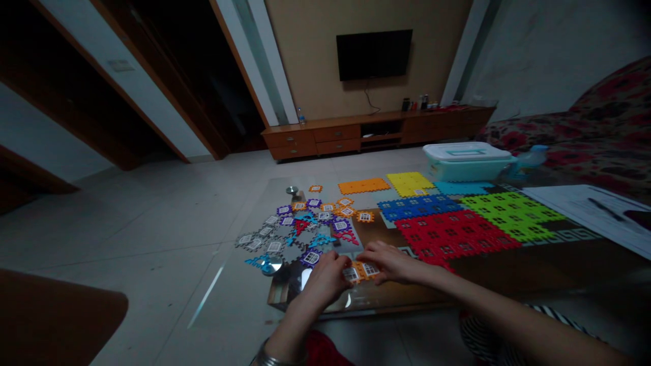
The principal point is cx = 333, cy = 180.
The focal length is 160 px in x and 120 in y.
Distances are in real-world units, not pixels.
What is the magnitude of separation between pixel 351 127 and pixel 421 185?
134.5 cm

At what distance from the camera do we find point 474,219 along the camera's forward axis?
46.1 cm

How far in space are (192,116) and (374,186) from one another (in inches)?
95.74

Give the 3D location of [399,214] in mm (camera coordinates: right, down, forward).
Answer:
(206, 141, 503)

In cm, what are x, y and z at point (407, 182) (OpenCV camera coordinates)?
(30.1, 1.4, 66.0)

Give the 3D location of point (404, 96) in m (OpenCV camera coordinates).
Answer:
(0.889, -1.400, 2.023)

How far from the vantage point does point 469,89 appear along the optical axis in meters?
1.920

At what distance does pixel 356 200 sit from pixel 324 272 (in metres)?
0.333

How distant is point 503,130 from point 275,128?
2.028 m

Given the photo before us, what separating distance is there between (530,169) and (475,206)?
0.953ft

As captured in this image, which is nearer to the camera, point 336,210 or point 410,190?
point 336,210

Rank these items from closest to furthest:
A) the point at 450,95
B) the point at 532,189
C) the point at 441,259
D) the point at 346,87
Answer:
1. the point at 441,259
2. the point at 532,189
3. the point at 346,87
4. the point at 450,95

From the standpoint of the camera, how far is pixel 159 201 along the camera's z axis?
150.7 centimetres

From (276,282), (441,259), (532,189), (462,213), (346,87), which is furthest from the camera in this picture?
(346,87)

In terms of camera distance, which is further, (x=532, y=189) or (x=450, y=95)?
(x=450, y=95)

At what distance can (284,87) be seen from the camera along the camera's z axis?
162.9 cm

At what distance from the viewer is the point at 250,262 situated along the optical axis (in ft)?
1.326

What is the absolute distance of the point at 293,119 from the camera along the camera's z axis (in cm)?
188.3

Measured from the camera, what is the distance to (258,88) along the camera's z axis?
5.281ft

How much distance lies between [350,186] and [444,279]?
1.507 ft

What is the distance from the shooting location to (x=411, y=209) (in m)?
0.516

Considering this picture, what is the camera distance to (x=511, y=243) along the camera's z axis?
38.8cm
